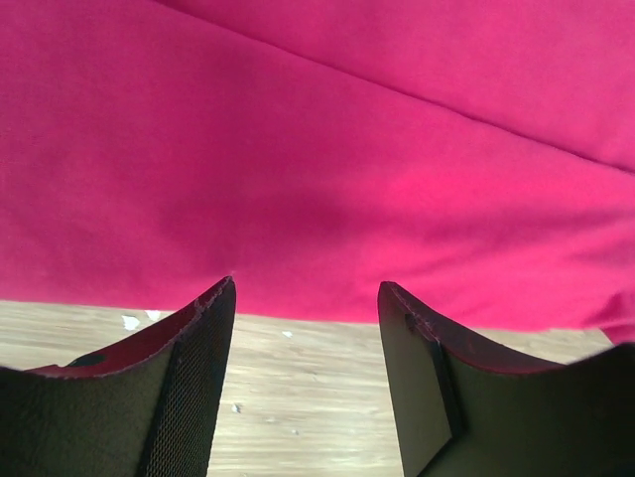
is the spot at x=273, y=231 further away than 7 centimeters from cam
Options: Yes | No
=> Yes
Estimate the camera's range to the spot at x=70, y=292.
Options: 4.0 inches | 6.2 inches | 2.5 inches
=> 6.2 inches
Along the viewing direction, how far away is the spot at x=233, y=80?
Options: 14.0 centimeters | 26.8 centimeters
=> 14.0 centimeters
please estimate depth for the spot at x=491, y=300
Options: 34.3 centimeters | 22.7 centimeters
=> 22.7 centimeters
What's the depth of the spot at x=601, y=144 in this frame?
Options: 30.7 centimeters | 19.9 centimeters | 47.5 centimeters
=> 19.9 centimeters
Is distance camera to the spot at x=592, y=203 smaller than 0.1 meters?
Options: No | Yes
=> No
